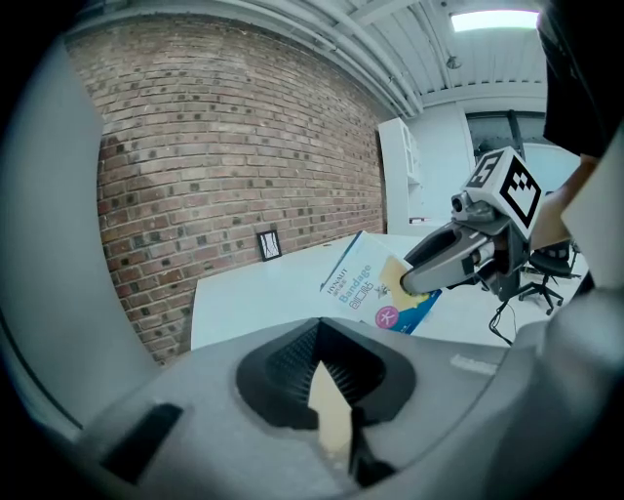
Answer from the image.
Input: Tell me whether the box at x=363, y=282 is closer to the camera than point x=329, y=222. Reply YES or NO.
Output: YES
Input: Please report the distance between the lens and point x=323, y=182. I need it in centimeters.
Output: 98.1 centimeters
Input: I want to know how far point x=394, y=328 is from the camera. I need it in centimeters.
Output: 15.7 centimeters
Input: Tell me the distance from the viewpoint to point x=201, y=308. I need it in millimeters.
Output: 361 millimeters
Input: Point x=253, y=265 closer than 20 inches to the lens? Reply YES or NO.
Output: NO
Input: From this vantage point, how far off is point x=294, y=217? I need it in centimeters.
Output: 87.5 centimeters
